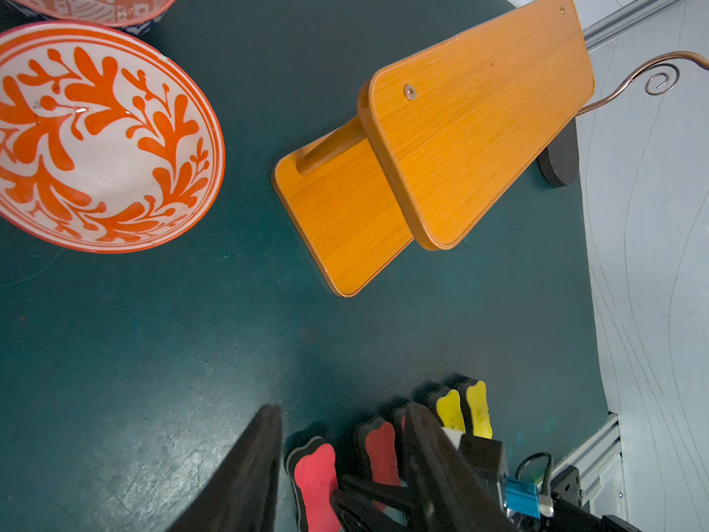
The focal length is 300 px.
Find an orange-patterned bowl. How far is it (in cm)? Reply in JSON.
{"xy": [85, 134], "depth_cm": 18.8}
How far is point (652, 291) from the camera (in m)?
0.559
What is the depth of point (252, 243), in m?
0.252
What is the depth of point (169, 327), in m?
0.217
